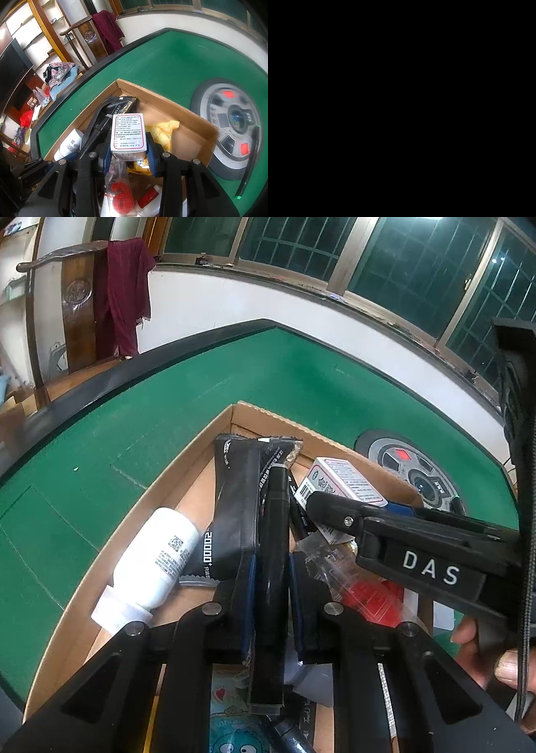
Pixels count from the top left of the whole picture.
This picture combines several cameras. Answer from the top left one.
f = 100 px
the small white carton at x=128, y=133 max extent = 2 inches
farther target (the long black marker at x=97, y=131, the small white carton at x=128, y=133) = The long black marker
